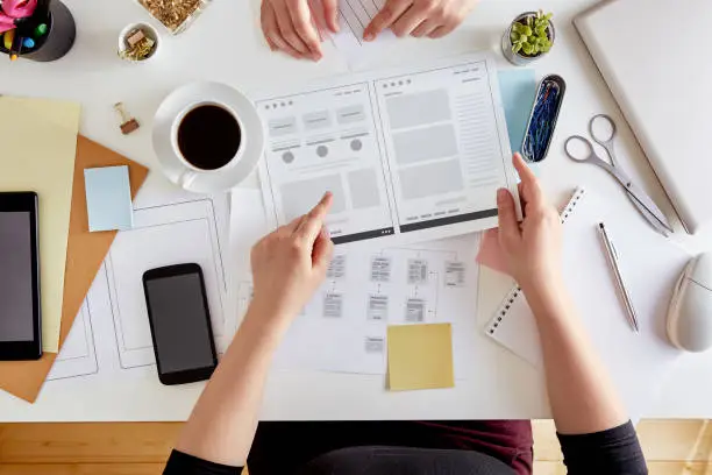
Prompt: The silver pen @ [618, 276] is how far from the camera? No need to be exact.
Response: 92 cm from the camera.

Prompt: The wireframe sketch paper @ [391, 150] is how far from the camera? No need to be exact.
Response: 91 cm from the camera.

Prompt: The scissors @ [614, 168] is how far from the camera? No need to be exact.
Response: 92 cm from the camera.

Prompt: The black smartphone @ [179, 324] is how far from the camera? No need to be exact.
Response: 90 cm from the camera.

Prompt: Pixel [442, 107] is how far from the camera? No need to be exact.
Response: 91 cm from the camera.

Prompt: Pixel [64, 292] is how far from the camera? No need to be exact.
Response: 90 cm from the camera.

